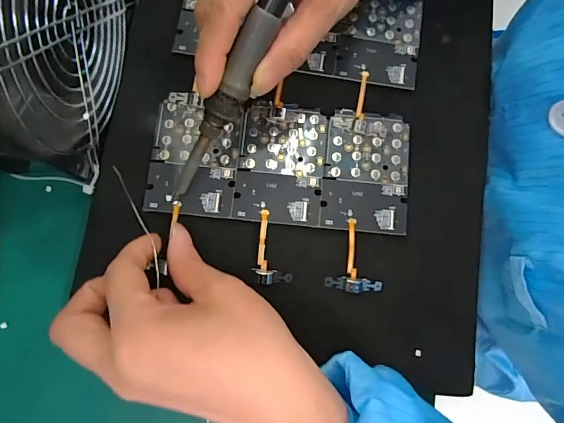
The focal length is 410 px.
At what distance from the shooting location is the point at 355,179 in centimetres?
26.8

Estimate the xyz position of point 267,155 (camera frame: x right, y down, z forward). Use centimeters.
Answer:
(-0.9, -3.7, 26.8)

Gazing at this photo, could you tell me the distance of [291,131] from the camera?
27.1 centimetres

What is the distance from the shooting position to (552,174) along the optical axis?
228 mm

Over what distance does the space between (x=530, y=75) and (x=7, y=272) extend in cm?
34.2

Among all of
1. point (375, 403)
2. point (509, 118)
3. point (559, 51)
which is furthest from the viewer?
point (509, 118)

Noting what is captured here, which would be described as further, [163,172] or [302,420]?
[163,172]

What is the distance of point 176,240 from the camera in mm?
237

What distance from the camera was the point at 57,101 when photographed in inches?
8.69

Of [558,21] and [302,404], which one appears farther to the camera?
[558,21]

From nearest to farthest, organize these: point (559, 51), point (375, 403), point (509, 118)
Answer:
point (375, 403)
point (559, 51)
point (509, 118)

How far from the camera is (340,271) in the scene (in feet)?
0.855

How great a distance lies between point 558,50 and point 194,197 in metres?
0.227

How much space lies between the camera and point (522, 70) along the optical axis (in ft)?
0.807

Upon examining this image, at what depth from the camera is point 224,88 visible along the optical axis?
21.1cm

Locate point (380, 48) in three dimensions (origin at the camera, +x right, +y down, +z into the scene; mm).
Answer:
(68, -114, 283)

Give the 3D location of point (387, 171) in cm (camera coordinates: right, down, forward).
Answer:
(6.9, -2.7, 26.9)

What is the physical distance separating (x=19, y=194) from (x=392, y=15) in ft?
0.911

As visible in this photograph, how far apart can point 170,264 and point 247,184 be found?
0.071 m

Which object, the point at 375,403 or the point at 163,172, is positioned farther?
the point at 163,172

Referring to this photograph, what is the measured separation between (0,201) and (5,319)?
74 millimetres

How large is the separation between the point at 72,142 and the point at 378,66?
20.2 cm

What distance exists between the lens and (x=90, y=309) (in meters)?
0.209
